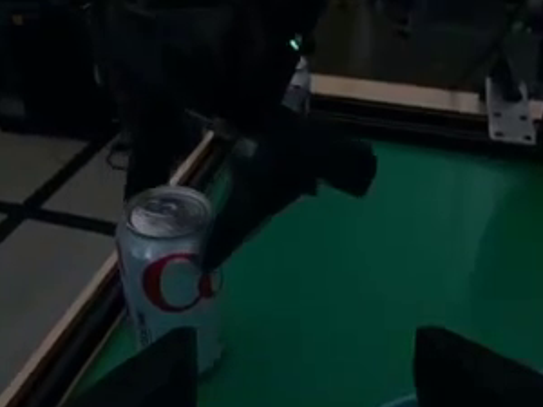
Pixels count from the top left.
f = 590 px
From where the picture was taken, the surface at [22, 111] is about 2.51 metres away.
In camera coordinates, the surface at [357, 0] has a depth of 4.15 metres.
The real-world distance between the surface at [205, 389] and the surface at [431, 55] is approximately 3.18 metres.
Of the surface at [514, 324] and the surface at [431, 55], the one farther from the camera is the surface at [431, 55].
